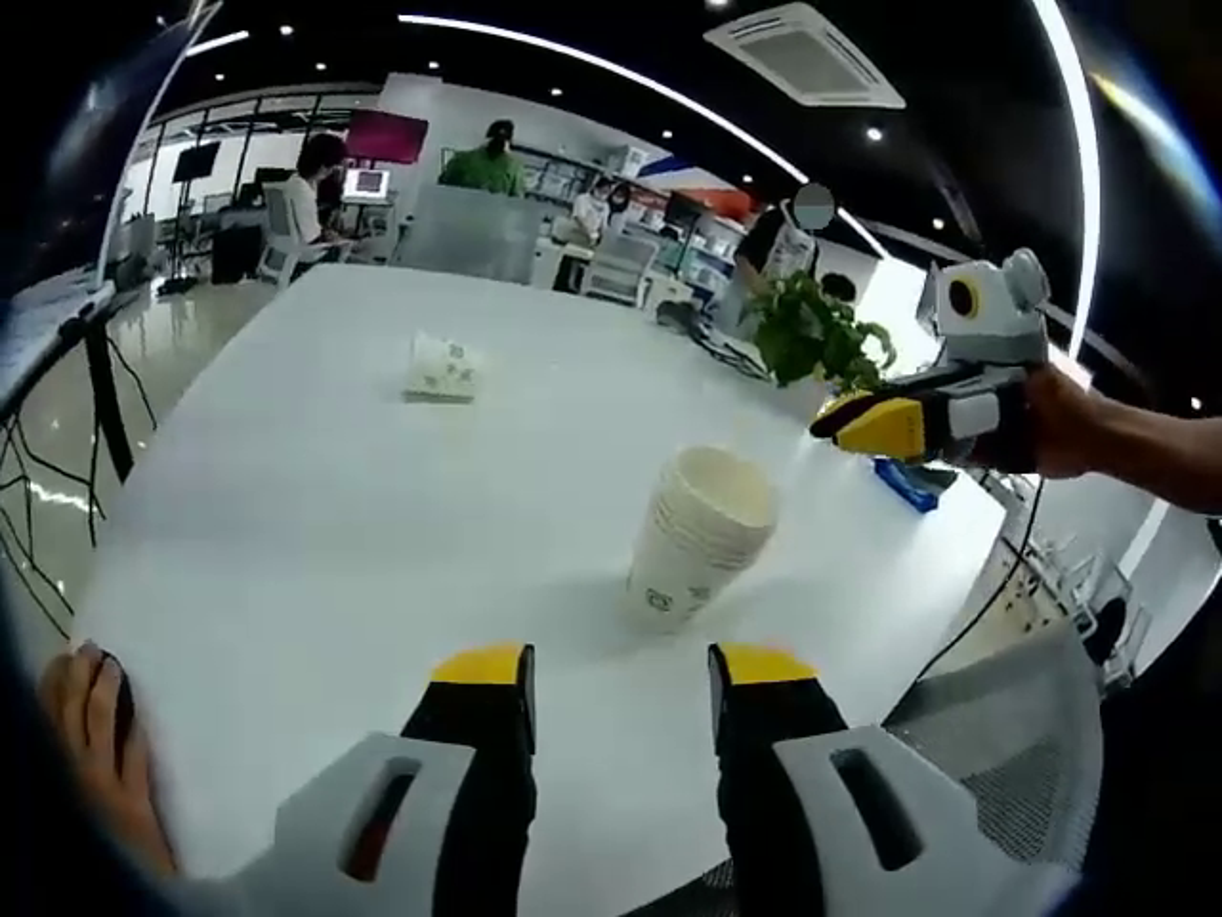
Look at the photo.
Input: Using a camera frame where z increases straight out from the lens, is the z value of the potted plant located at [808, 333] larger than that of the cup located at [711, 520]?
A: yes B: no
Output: A: yes
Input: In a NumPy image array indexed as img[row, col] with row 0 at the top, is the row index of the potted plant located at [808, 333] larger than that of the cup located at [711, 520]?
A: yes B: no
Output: B: no
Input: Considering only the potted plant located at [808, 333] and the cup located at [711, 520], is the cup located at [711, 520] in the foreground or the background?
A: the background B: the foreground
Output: B: the foreground
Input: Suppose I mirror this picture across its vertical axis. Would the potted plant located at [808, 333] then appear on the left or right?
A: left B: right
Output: A: left
